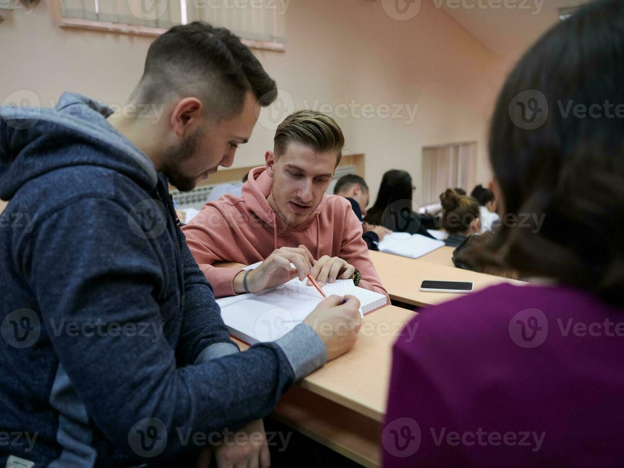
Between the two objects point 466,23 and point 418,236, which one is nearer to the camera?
point 418,236

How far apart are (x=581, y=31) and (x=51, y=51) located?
2.99 meters

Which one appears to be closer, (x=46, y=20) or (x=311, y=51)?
(x=46, y=20)

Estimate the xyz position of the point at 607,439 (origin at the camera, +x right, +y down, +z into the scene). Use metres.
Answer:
(0.28, 0.19, 0.43)

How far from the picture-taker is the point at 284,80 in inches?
152

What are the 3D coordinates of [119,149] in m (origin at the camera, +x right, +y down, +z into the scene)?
(-0.32, -0.14, 0.75)

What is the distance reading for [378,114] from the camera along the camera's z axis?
4906mm

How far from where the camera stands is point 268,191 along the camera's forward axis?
163 centimetres

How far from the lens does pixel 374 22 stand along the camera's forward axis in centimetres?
460

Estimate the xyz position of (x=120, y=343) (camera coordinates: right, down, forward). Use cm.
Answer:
(-28, 16, 65)

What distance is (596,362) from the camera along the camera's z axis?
42 cm

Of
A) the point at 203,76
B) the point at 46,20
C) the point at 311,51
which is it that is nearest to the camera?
the point at 203,76

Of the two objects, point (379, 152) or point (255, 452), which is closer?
point (255, 452)

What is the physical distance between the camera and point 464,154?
658 centimetres

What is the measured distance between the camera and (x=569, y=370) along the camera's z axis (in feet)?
1.40

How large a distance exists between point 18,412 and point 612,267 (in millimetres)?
901

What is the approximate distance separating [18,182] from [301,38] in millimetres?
3618

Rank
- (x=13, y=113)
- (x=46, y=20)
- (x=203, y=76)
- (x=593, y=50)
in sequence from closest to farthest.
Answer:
1. (x=593, y=50)
2. (x=13, y=113)
3. (x=203, y=76)
4. (x=46, y=20)

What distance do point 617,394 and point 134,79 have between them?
3.24 m

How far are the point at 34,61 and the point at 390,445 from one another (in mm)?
2985

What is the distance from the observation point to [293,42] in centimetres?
388

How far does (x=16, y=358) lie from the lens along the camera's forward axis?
0.76 m

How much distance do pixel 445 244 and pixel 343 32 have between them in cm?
251
